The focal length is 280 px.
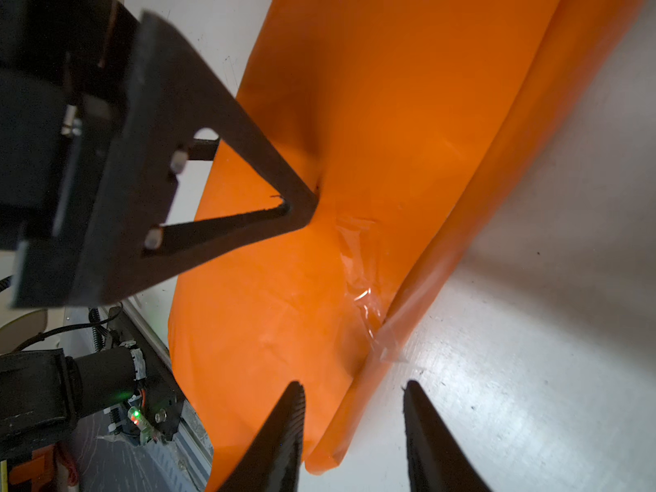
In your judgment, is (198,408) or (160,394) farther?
(160,394)

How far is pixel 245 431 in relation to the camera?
0.15m

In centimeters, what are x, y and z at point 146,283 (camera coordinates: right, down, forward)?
(-5.2, 1.0, 8.5)

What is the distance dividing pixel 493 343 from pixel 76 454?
0.70 meters

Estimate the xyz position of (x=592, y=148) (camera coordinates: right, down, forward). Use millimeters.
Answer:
(127, -44, 119)

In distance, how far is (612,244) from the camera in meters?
0.12

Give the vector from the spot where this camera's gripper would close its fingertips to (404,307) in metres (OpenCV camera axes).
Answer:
(0.023, -0.026, 0.012)

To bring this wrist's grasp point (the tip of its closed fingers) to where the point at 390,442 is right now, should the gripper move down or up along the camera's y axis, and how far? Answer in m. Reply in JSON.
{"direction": "down", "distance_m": 0.076}

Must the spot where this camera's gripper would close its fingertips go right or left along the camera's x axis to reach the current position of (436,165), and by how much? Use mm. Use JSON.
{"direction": "right", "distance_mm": 29}

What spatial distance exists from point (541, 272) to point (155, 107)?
0.551 feet

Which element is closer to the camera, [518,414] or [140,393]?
[518,414]

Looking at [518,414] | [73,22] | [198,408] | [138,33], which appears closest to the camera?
[138,33]

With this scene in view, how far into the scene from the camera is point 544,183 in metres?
0.13

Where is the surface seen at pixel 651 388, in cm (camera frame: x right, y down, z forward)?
(14.3, 6.0, 11.0)

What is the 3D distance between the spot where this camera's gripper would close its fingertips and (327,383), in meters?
0.03

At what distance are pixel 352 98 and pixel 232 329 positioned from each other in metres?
0.13

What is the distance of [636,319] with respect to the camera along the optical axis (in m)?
0.11

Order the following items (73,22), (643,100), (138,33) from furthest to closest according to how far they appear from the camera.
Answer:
(643,100)
(73,22)
(138,33)

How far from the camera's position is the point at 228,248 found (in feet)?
0.34

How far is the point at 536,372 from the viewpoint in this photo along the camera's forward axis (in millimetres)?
135

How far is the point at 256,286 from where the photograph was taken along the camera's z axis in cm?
14.7

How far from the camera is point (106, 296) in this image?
0.08 metres

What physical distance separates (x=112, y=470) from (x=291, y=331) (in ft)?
1.65

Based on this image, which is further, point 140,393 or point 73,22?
point 140,393

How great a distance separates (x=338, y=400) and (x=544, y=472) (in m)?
0.12

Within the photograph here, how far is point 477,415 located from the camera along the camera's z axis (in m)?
0.15

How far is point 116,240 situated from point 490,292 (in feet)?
0.54
